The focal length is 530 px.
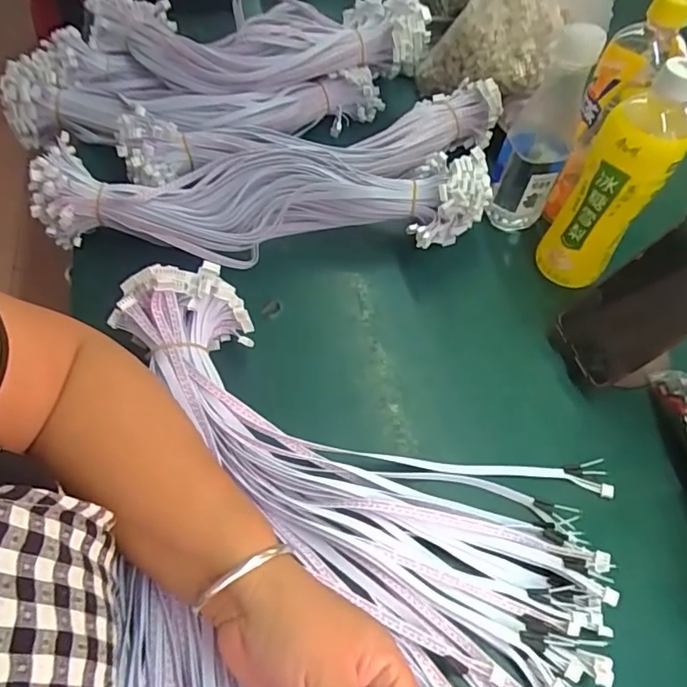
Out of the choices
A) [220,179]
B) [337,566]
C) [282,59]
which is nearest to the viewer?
[337,566]

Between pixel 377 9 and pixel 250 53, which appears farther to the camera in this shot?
pixel 377 9

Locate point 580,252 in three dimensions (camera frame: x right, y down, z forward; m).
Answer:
(0.214, -0.083, 0.480)

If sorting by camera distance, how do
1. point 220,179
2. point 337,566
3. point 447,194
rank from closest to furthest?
point 337,566 → point 447,194 → point 220,179

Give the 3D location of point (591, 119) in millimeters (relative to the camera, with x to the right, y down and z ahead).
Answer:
(220, -199, 472)

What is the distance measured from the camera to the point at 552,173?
1.615 feet

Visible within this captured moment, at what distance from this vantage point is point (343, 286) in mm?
505

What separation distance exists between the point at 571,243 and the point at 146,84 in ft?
1.572

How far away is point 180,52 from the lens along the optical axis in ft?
1.834

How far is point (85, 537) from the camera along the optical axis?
256 mm

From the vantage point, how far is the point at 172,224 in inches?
18.80

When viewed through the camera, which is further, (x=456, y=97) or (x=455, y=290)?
(x=456, y=97)

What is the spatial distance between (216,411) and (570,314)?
306 mm

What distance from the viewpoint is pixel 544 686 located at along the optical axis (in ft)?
1.072

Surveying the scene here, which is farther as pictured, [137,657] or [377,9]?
[377,9]

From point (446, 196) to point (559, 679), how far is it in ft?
1.187

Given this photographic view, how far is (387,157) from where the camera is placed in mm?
558

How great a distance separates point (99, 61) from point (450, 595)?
0.631 meters

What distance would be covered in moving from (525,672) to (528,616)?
0.032m

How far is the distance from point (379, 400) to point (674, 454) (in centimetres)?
23.9

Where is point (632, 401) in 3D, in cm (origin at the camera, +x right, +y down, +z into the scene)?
(24.6, 4.9, 45.5)

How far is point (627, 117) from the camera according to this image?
392 millimetres

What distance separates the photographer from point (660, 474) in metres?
0.417
